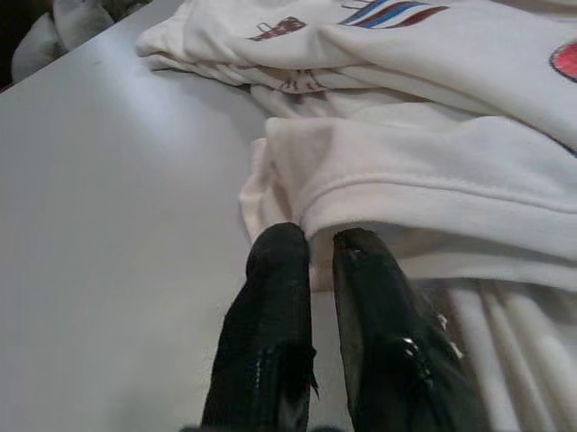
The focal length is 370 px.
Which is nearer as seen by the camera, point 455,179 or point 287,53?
point 455,179

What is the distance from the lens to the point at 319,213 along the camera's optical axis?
0.304 ft

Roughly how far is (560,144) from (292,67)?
0.138m

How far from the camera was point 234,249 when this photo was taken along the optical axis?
158 millimetres

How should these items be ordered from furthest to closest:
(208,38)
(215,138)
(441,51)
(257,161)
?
(208,38)
(215,138)
(257,161)
(441,51)

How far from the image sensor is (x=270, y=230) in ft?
0.287

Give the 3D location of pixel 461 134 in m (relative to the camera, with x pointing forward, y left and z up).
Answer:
(0.101, -0.047, 0.023)

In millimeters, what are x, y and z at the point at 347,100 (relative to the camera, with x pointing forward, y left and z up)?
(168, -26, 54)

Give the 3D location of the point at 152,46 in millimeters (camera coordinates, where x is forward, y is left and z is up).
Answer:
(314, 120, 147)

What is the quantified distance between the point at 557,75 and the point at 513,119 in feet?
0.050

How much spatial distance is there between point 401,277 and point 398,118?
0.257ft

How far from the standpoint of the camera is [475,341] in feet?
0.326

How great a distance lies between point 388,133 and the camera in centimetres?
10.6

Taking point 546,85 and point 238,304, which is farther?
point 546,85

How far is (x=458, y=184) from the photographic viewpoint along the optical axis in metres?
0.092

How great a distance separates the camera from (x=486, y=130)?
101mm

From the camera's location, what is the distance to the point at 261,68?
9.14 inches

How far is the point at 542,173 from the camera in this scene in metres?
0.093

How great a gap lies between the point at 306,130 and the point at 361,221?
5.0 centimetres

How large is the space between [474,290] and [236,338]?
7.5 cm

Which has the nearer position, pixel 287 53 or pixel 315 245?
pixel 315 245

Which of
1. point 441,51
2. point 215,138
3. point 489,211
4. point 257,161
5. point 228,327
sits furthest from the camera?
point 215,138
